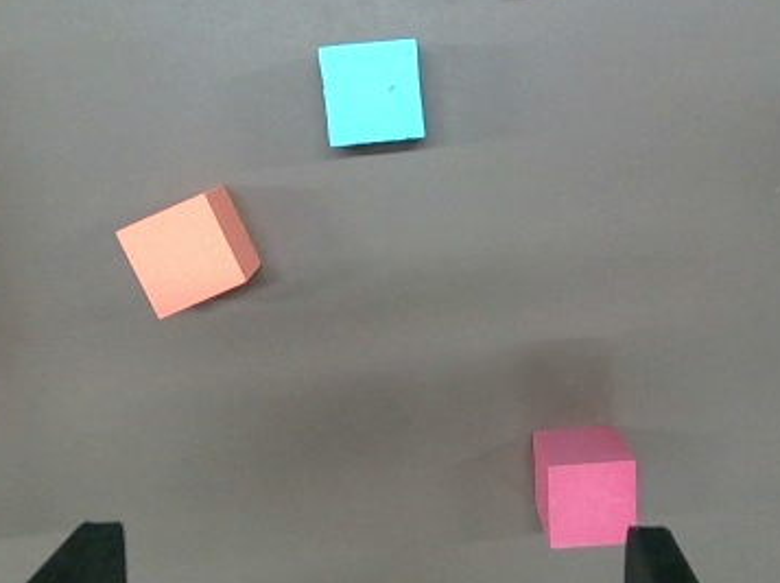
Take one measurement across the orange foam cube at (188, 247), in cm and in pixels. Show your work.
True span ≈ 5.9 cm
Opposite edges: (171, 208), (211, 298)
Apparent span = √((211 - 171)² + (298 - 208)²) = 98 px
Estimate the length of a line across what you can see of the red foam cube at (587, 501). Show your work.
True span ≈ 7.7 cm
Opposite edges: (583, 429), (590, 545)
Apparent span = √((590 - 583)² + (545 - 429)²) = 116 px
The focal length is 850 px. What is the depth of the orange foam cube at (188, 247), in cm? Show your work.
Distance from the camera = focal length · true span / apparent span = 850 · 5.9 / 98 = 51.2 cm
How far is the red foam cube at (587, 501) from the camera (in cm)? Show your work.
Distance from the camera = focal length · true span / apparent span = 850 · 7.7 / 116 = 56.4 cm
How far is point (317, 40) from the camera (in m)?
0.56
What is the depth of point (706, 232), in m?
0.59
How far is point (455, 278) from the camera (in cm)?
58.4
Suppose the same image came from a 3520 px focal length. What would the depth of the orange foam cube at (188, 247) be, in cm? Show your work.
Distance from the camera = focal length · true span / apparent span = 3520 · 5.9 / 98 = 211.9 cm
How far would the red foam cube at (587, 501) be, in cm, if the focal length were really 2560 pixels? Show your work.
Distance from the camera = focal length · true span / apparent span = 2560 · 7.7 / 116 = 169.9 cm
